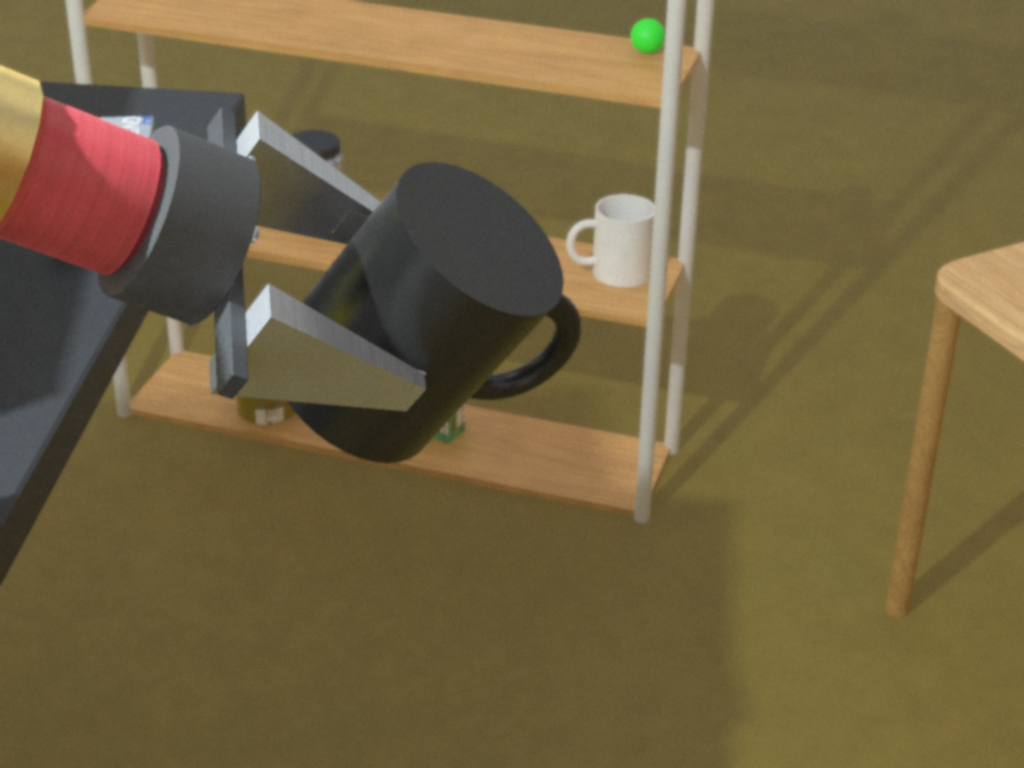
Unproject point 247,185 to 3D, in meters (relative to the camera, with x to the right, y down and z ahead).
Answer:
(-0.083, -0.062, 0.566)

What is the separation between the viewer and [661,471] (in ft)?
7.793

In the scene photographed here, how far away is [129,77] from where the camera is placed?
3.429 meters

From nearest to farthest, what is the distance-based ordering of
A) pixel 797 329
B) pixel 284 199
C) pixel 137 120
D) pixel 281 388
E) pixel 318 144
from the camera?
1. pixel 281 388
2. pixel 284 199
3. pixel 137 120
4. pixel 318 144
5. pixel 797 329

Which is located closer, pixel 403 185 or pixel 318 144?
pixel 403 185

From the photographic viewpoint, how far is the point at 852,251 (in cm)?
289.5

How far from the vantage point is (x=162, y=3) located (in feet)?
7.217

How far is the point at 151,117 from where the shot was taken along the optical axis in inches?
45.06

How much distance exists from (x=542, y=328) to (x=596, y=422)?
0.843ft

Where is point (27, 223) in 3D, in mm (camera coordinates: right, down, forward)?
(-146, -48, 541)

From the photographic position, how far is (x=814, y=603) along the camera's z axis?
7.078ft

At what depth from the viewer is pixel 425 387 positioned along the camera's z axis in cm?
59.3

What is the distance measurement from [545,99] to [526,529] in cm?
131.6

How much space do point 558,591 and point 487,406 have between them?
0.409 meters

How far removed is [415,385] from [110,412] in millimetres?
1958

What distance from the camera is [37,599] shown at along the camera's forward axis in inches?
84.33

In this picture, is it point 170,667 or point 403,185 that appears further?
point 170,667
